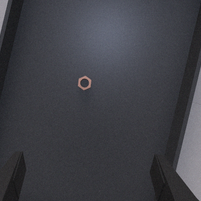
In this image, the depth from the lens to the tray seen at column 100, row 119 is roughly 240 millimetres.
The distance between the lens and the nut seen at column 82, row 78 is 232 millimetres.
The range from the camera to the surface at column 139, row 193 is 240 millimetres.
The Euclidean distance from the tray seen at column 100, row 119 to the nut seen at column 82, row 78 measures 46 millimetres.
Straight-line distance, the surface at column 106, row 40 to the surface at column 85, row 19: 31 millimetres.
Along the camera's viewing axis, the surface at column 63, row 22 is 239 millimetres out.
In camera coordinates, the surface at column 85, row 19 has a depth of 240 millimetres.
